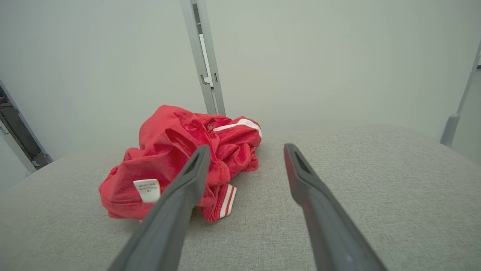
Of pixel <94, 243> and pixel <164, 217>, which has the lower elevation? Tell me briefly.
Pixel <94, 243> is lower.
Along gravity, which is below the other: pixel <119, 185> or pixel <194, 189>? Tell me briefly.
It's pixel <119, 185>.
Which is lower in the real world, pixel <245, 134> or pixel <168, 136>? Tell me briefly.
Pixel <245, 134> is lower.
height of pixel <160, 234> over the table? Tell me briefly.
Its height is 0.171 meters.
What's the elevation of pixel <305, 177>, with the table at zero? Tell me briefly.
It's 0.163 meters up.
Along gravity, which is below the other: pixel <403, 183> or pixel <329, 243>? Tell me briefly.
Pixel <403, 183> is lower.
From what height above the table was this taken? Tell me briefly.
It's 0.221 meters up.
